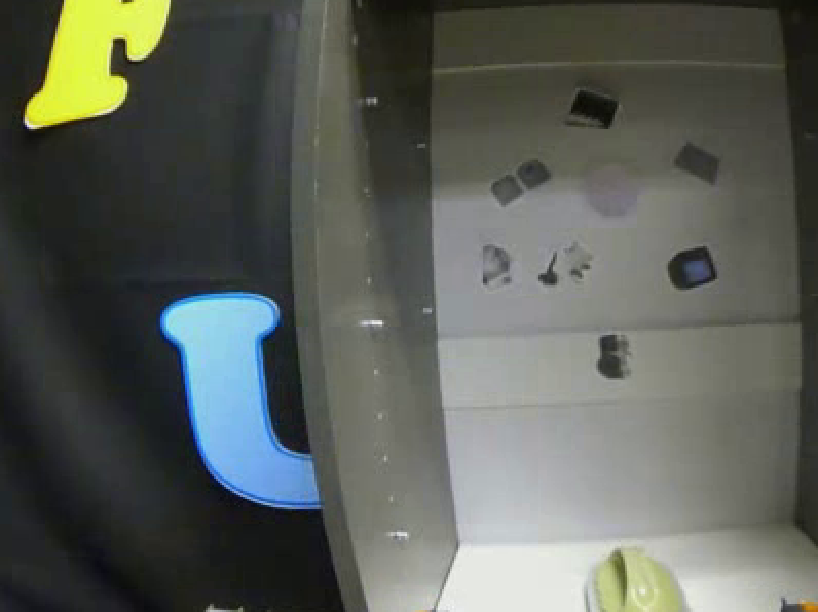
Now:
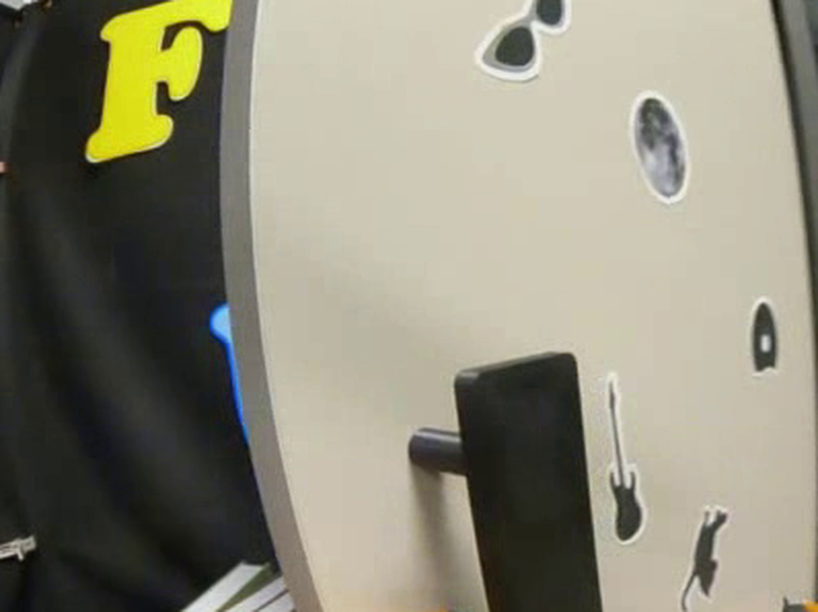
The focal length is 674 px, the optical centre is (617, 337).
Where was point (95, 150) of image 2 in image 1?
[36, 115]
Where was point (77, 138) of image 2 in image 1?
[16, 101]
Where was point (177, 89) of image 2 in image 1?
[137, 47]
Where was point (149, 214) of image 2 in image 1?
[85, 191]
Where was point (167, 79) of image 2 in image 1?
[126, 35]
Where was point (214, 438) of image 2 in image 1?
[162, 453]
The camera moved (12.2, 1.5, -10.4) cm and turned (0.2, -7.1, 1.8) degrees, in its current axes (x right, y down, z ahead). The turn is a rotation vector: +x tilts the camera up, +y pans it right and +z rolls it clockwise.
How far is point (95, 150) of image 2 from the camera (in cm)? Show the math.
Match in image 1: (36, 115)
Lens distortion: too large to triangulate
Depth ~ 84.8 cm
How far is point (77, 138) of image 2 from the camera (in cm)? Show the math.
Match in image 1: (16, 101)
Lens distortion: too large to triangulate
Depth ~ 83.8 cm
